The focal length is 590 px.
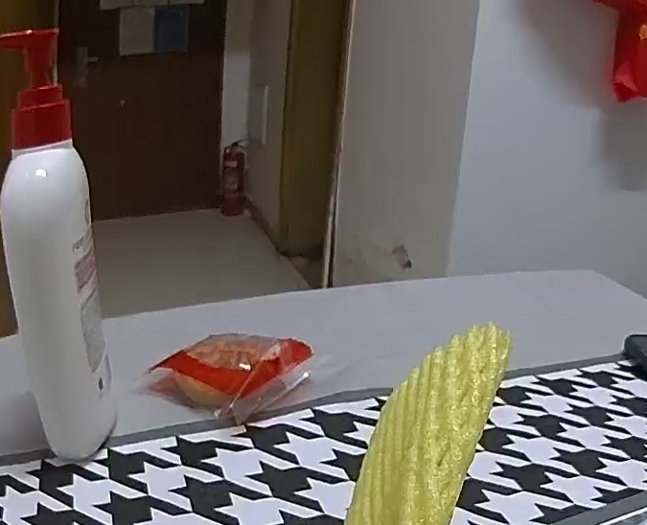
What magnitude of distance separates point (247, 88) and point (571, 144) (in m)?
2.66

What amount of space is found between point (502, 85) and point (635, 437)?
1.13 meters

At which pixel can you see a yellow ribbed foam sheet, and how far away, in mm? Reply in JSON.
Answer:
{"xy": [424, 468], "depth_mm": 119}

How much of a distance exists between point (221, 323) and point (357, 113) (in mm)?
1603

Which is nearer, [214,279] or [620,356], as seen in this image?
[620,356]

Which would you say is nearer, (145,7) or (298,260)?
(298,260)

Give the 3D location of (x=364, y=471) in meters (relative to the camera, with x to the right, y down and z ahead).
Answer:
(0.009, 0.050, 0.135)

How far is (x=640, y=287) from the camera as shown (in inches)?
63.00

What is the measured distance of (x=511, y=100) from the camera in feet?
4.22

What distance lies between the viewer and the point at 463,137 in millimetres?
1296

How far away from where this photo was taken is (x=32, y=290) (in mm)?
234

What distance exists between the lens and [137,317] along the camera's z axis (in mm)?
421

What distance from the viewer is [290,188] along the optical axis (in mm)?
2822

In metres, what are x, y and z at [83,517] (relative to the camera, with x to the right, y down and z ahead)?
(-0.109, 0.104, 0.227)

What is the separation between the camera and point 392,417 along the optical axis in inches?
5.60

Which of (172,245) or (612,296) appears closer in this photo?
(612,296)

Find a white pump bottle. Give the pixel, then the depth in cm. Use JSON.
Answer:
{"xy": [55, 277], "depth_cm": 23.7}

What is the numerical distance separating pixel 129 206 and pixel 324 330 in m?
3.56

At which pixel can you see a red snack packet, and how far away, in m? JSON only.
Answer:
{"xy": [232, 363], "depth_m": 0.309}

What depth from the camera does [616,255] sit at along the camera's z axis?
60.18 inches
